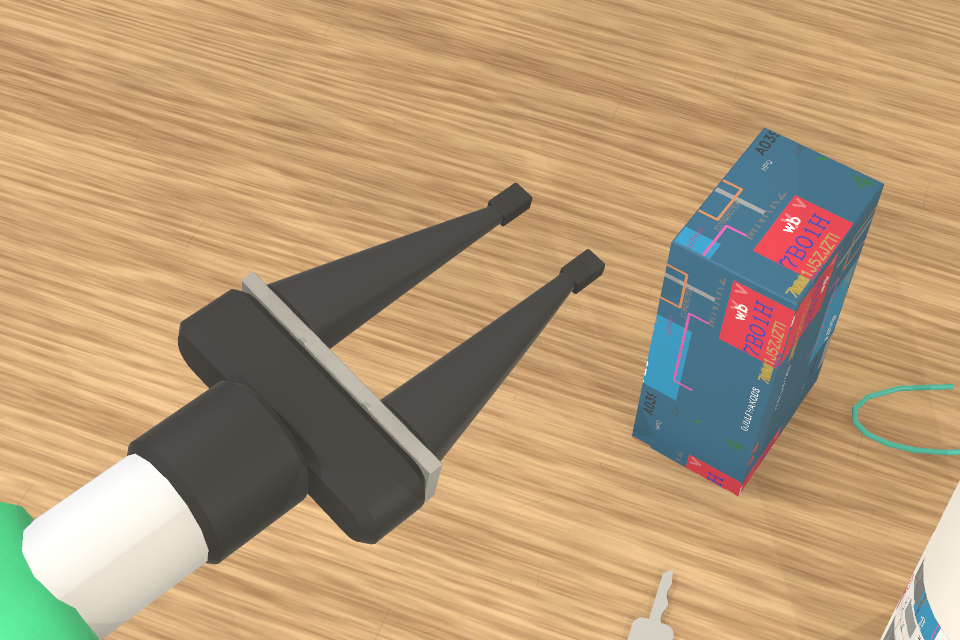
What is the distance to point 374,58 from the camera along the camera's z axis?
3.341ft

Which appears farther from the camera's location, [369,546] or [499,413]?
[499,413]

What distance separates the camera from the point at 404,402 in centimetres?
56.4

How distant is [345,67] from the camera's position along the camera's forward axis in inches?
39.85

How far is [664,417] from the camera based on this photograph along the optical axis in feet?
2.676

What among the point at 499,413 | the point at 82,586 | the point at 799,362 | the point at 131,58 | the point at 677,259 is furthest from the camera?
the point at 131,58

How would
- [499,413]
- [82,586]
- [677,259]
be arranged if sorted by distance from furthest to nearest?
[499,413] > [677,259] > [82,586]

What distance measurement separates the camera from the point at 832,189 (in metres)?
0.748

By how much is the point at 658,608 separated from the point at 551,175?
29.2 centimetres

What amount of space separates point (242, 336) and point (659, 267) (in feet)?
1.304

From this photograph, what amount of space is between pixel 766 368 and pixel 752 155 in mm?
101

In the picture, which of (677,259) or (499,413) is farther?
(499,413)

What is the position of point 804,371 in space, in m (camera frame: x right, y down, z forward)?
(0.164, 0.026, 0.817)

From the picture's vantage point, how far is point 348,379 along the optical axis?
0.568 m

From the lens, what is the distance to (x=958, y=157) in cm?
98.5

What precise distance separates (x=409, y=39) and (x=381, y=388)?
276mm

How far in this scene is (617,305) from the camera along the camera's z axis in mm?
901

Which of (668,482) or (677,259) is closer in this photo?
(677,259)

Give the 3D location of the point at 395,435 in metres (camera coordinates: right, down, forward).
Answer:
(-0.029, 0.040, 0.559)

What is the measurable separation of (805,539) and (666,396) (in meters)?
0.101

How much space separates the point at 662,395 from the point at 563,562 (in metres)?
0.096

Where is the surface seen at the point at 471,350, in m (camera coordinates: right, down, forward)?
(-0.003, 0.011, 0.586)

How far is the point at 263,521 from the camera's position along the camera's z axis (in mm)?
545
